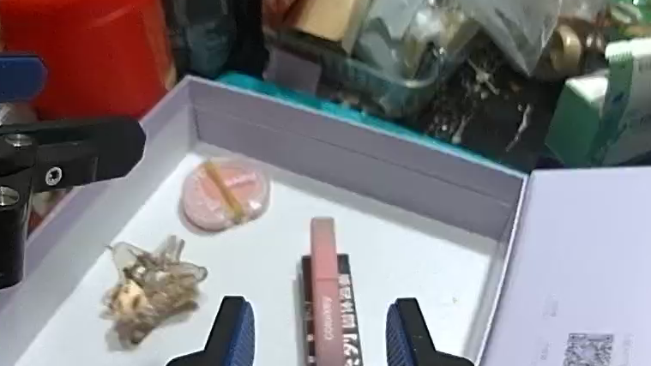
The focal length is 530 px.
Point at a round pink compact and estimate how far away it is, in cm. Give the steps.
Pixel: (223, 193)
Edge pixels: (182, 194), (268, 194)
Span in the image = 268 - 182 = 86 px
Real span ≈ 5.5 cm
Depth = focal length × real span / span in the image = 530 × 5.5 / 86 = 33.9 cm
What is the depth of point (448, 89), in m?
0.436
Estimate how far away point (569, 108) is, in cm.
33.7
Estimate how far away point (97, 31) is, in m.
0.262
